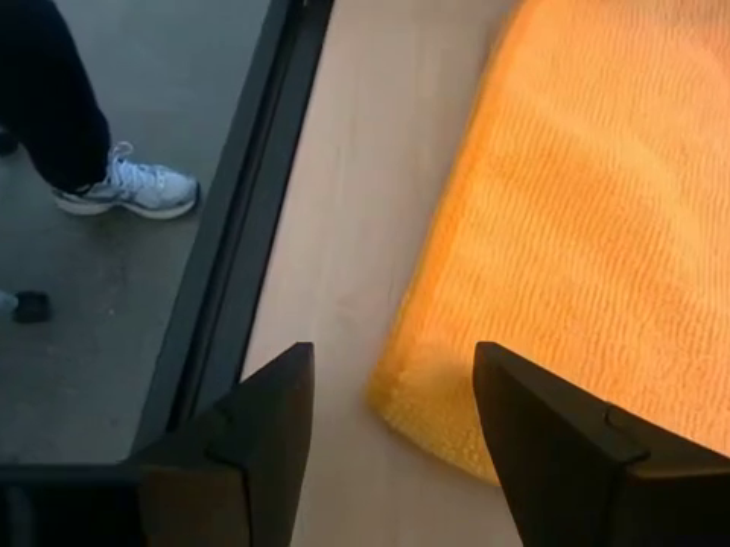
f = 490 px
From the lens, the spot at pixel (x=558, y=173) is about 14 centimetres away.
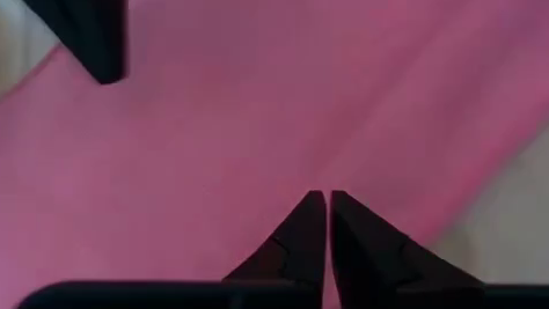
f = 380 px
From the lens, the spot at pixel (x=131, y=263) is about 16 centimetres away.
